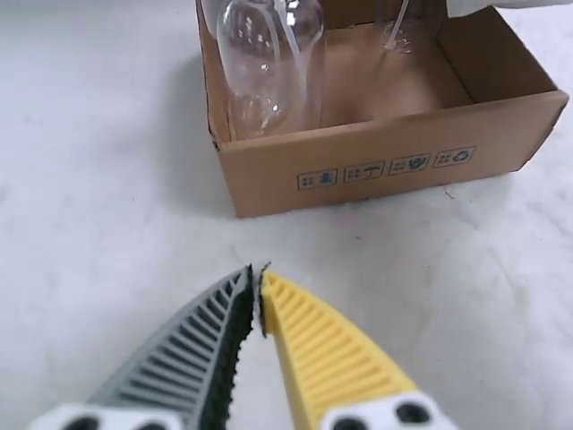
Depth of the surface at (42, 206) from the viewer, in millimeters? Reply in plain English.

Depth: 232 mm.

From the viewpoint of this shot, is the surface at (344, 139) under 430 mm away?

yes

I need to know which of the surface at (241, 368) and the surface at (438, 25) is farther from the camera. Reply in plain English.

The surface at (438, 25) is further.

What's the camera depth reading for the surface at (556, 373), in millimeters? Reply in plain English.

Approximately 161 mm.

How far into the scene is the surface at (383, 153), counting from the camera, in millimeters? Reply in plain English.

The camera is 188 mm from the surface at (383, 153).

